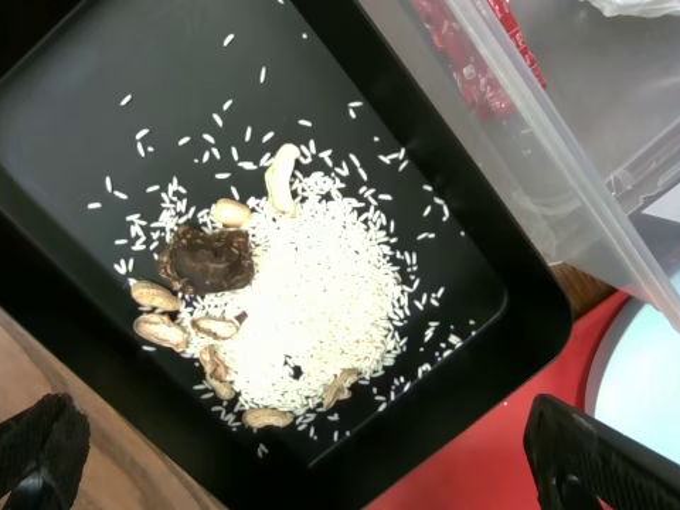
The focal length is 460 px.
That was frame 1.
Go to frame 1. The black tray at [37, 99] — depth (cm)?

approx. 20cm

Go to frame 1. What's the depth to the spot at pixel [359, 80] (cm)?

approx. 21cm

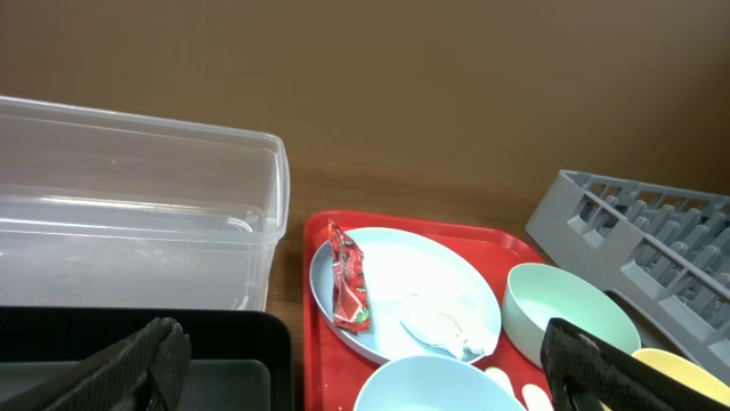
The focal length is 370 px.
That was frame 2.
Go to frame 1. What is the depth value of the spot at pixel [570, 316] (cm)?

approx. 22cm

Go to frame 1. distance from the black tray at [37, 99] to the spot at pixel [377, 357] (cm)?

approx. 21cm

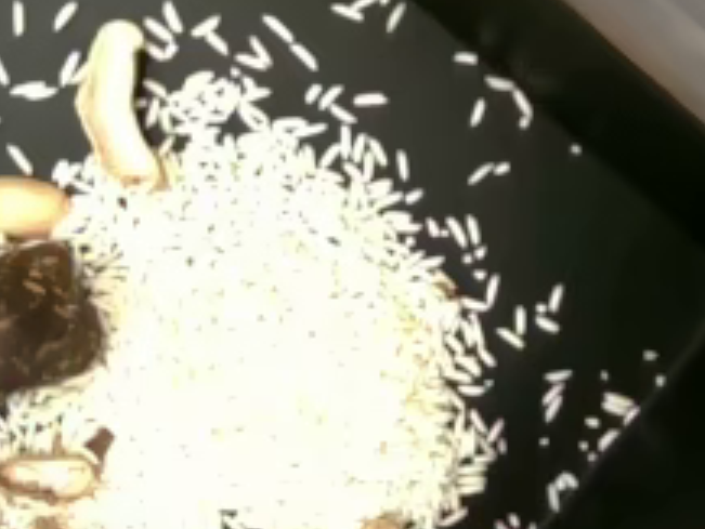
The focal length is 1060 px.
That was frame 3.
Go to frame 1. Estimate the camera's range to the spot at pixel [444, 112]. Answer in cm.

approx. 22cm

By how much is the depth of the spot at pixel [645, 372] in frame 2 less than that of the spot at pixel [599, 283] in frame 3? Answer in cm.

17cm

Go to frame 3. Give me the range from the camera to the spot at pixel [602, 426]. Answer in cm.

approx. 24cm

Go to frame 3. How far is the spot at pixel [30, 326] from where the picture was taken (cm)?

approx. 20cm

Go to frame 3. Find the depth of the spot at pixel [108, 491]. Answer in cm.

approx. 23cm

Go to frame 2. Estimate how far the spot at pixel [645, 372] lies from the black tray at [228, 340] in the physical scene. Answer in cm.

approx. 25cm

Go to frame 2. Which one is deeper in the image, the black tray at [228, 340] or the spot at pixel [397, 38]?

the spot at pixel [397, 38]

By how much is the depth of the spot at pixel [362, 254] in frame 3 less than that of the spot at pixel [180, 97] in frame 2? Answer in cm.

31cm

